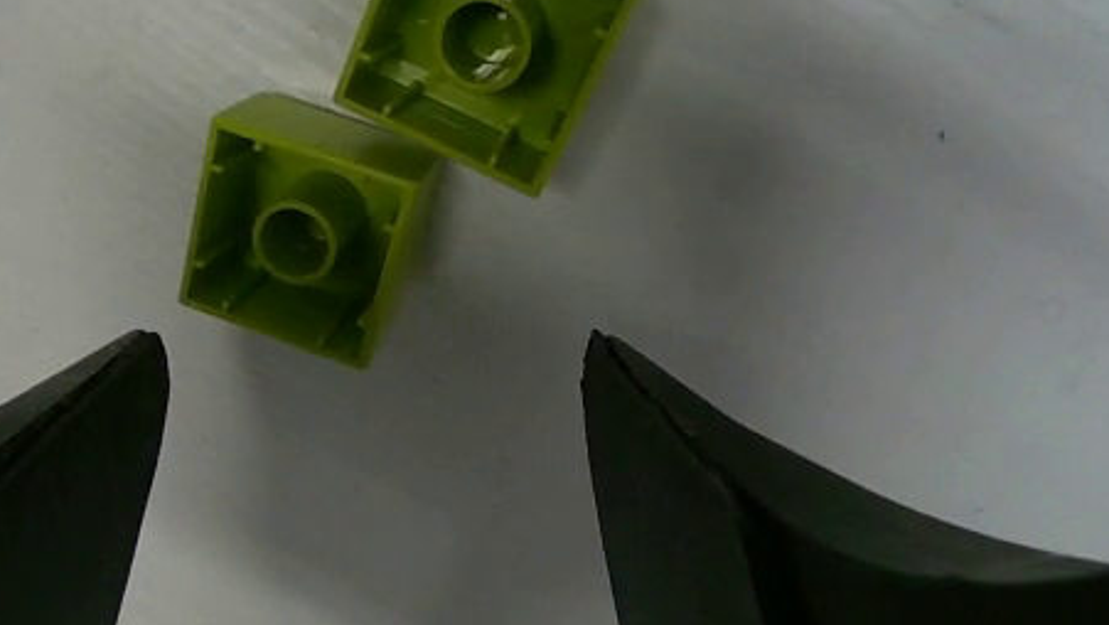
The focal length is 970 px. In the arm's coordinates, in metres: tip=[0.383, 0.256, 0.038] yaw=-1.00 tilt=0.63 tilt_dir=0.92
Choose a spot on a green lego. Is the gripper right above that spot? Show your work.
Green lego: pixel (493, 25)
Where the gripper would land: (373, 358)
Gap right in the picture ~ 0.016 m
Gap up in the picture ~ 0.051 m
Picture right, in the arm's axes = (cos(yaw), sin(yaw)) = (cos(-1.00), sin(-1.00)) = (0.540, -0.841)
Picture up, in the arm's axes = (-sin(yaw), cos(yaw)) = (0.841, 0.540)
Move = gap right * picture right + gap up * picture up = 0.016 * (0.540, -0.841) + 0.051 * (0.841, 0.540) = (0.052, 0.014) m
Target = tip + move = (0.383, 0.256) + (0.052, 0.014) = (0.435, 0.270) m
Distance to move = sqrt(0.052**2 + 0.014**2) = 0.054 m
Lined up (within 0.02 m)? 0.054 >= 0.02, so no
